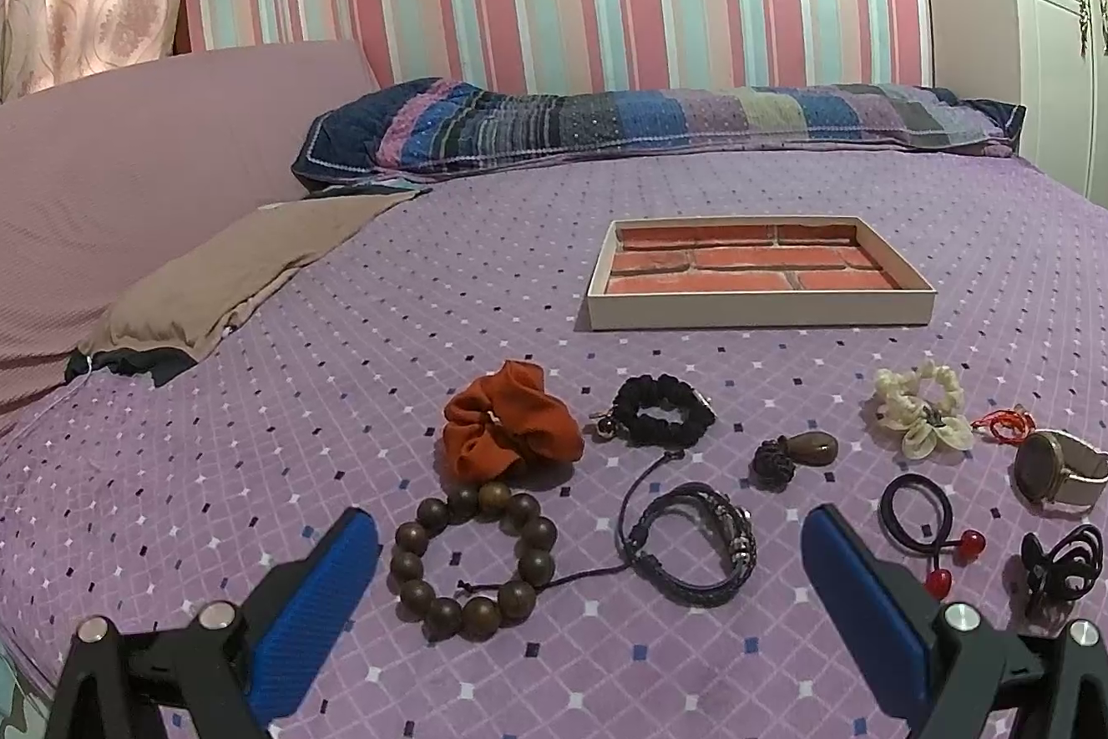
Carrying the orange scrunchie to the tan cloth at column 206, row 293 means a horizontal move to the left in the frame.
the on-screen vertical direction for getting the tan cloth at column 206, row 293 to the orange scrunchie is down
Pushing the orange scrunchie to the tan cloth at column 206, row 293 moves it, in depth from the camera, farther
